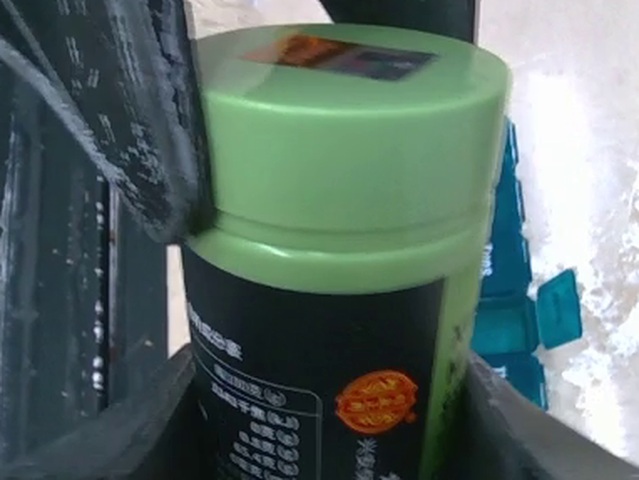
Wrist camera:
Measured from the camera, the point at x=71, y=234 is 391 millimetres away.
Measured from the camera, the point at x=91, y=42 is 79 millimetres away.
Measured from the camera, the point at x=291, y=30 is 110 millimetres away.
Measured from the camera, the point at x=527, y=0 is 357 millimetres away.
